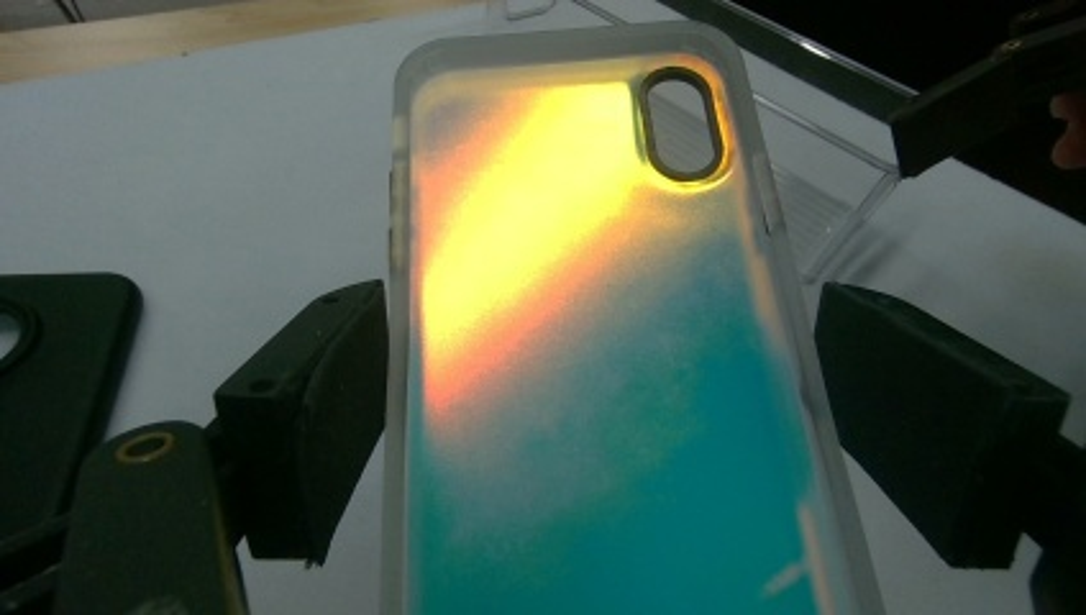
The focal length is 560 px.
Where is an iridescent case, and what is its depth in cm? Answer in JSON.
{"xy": [615, 480], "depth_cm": 8.0}
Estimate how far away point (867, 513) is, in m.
0.207
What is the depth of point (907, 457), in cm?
8.0
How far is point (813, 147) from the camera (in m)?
0.384
